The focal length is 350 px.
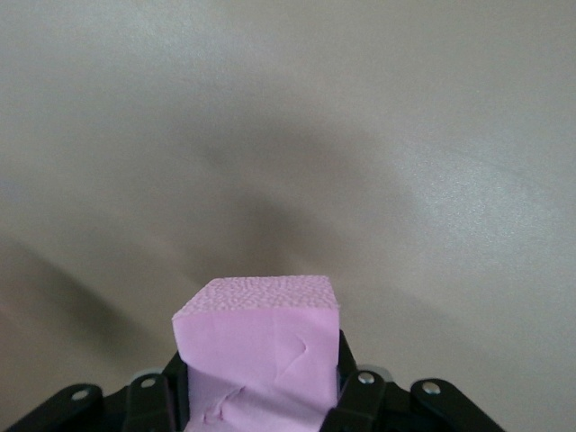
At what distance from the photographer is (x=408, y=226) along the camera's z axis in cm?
24.4

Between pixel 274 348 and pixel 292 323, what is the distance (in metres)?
0.01

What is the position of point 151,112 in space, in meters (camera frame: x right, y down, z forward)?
(-0.107, -0.081, 0.268)

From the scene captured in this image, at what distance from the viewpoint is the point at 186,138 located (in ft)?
0.87

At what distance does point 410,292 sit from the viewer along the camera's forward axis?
251 millimetres

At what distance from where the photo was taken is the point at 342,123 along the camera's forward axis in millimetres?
242

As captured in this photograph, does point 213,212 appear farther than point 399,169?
Yes

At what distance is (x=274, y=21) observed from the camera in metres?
0.24

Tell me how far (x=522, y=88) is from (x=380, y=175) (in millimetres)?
102

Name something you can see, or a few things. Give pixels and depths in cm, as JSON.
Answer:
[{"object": "pink block", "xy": [262, 346], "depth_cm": 12.2}]

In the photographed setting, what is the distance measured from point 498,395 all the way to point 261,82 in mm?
284

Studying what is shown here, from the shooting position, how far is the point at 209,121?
0.26 meters

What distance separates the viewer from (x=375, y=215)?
0.813 feet

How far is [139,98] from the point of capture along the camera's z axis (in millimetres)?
269

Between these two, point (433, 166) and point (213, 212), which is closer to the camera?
point (433, 166)

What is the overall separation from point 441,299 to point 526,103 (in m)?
0.14

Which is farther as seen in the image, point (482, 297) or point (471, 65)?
point (482, 297)

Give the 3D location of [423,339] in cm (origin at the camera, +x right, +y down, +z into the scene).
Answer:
(9.8, 9.0, 25.4)
